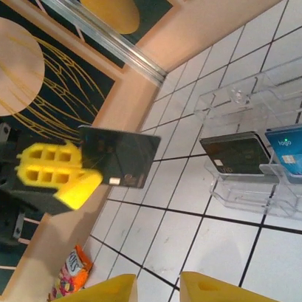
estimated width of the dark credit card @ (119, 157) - 5.1cm
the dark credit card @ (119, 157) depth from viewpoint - 21.1cm
